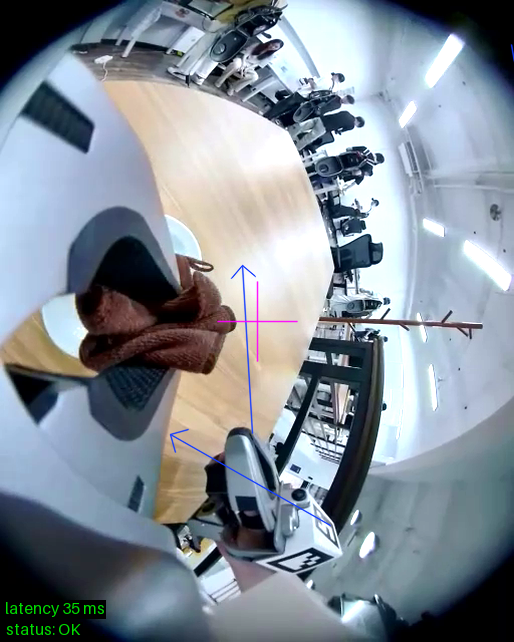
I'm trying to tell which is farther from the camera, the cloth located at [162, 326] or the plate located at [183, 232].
My answer is the plate.

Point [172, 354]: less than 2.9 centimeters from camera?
no

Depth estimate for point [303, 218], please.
About 46.4 centimeters from the camera.

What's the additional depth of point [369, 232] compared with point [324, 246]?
Roughly 258.2 centimeters.

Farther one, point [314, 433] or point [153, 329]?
Point [314, 433] is the more distant one.

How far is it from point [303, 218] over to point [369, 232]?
About 466.6 centimeters, straight-line.

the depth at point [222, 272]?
The camera is 21.8 centimeters from point [222, 272].

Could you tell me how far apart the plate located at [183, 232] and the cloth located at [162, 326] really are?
~14.1 centimeters

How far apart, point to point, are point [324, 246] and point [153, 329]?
roughly 83.2 centimeters

